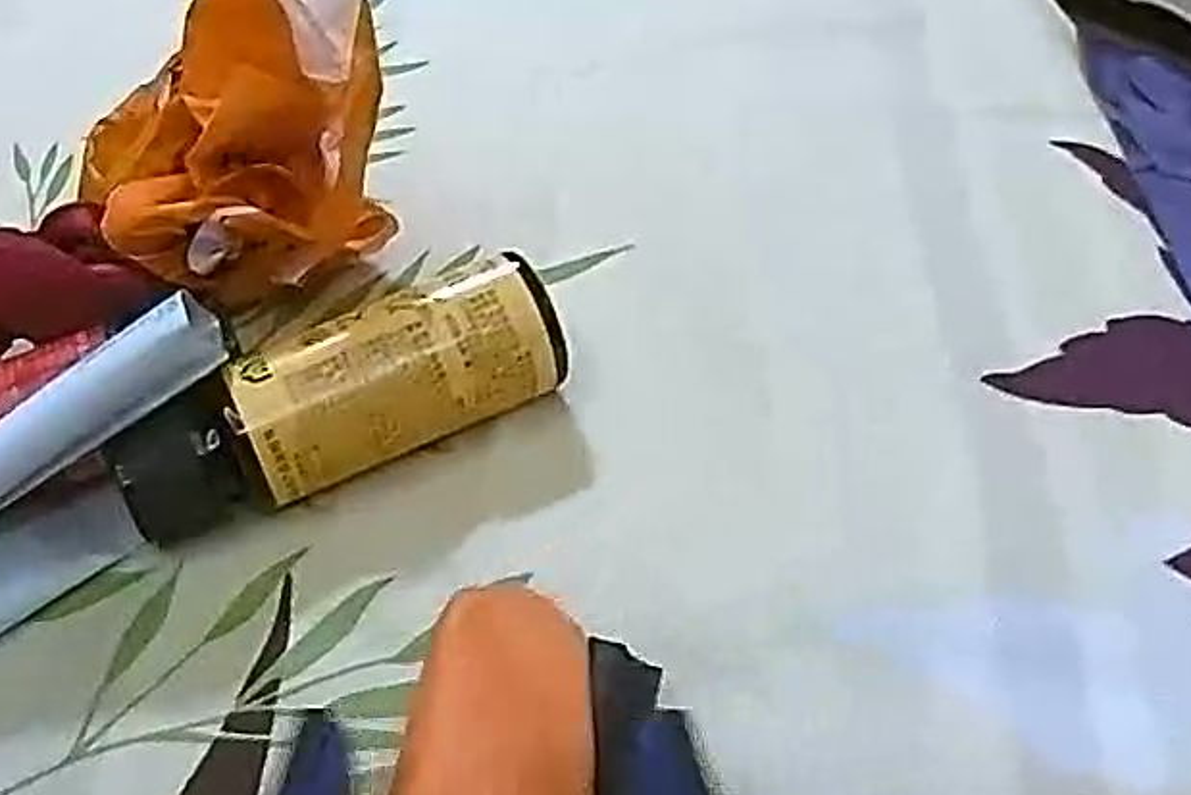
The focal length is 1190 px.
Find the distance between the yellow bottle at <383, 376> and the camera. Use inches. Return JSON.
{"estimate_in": 6.9}

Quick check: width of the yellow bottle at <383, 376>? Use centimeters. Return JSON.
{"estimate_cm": 2.3}

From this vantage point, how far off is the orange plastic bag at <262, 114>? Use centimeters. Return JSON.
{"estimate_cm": 18.0}

